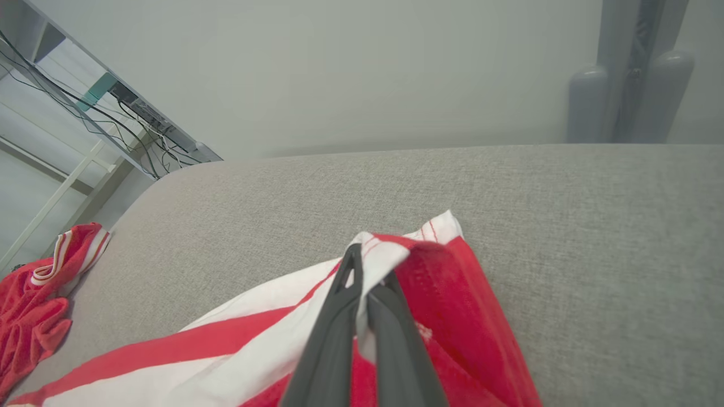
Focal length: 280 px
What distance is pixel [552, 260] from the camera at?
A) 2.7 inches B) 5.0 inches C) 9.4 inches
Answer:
B)
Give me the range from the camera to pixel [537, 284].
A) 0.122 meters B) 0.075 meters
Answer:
A)
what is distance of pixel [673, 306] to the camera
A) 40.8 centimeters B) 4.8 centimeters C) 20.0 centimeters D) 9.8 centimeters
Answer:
D)
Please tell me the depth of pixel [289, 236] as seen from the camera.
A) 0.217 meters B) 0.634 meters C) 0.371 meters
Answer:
A)
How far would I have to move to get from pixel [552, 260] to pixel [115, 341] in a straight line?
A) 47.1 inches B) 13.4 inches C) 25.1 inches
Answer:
B)
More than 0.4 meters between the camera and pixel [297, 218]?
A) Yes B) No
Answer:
B)
